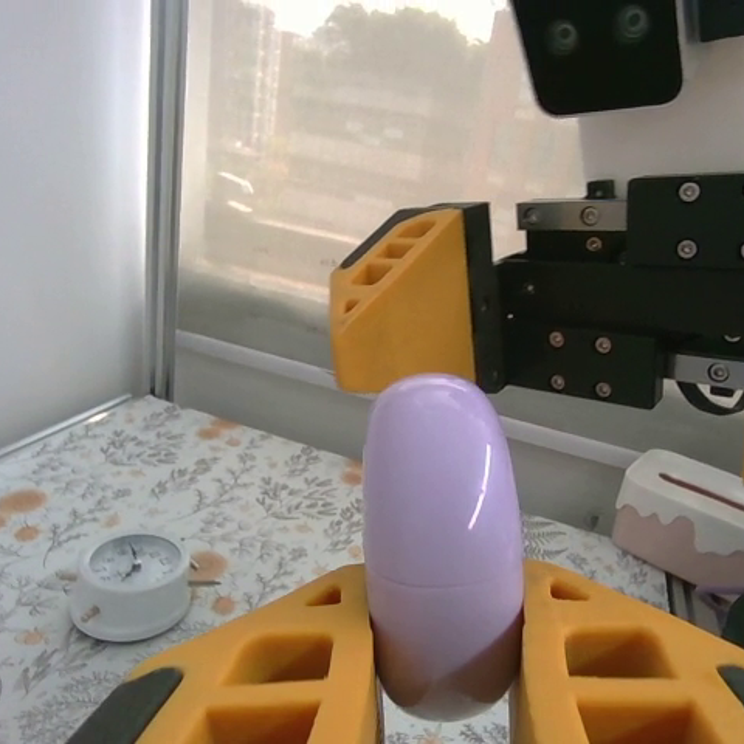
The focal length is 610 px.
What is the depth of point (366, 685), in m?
0.060
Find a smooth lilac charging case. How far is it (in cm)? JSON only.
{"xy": [442, 543], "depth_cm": 7.1}
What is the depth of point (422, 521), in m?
0.071
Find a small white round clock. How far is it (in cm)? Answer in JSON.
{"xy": [129, 585], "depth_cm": 45.3}
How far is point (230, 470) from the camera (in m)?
0.707
